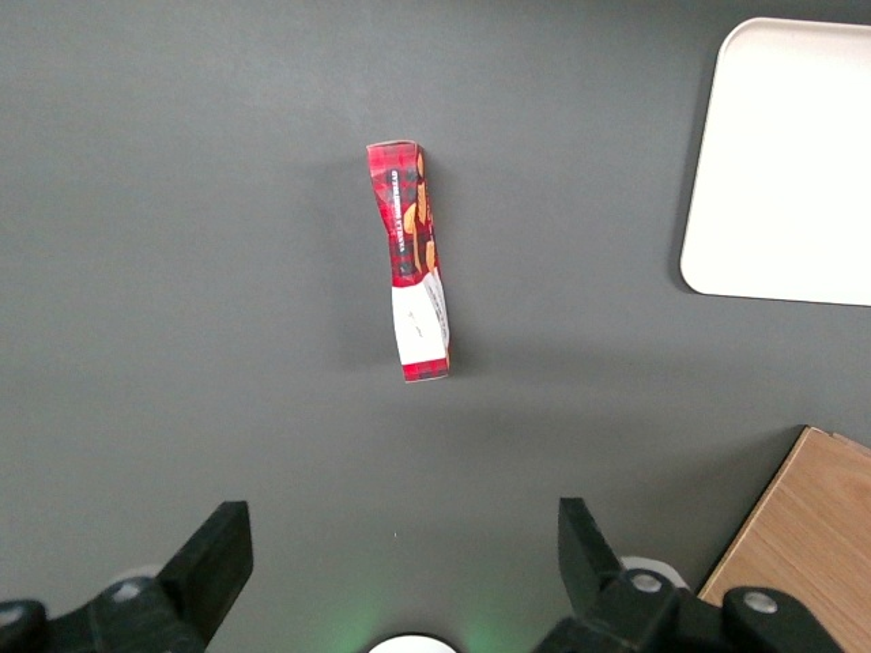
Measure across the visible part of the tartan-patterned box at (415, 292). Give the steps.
Actual span: about 21.2 cm
Edges: (393, 142), (428, 379)
Span in the image = sqrt((428 - 393)^2 + (379 - 142)^2) = 240 px
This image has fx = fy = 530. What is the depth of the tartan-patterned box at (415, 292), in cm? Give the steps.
Distance = focal length * actual span / span in the image = 530 * 21.2 / 240 = 46.8 cm
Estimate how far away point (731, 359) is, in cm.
59.4
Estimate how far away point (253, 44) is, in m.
0.511
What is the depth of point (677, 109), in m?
0.527
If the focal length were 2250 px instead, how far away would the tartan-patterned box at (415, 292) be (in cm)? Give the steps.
Distance = focal length * actual span / span in the image = 2250 * 21.2 / 240 = 198.8 cm
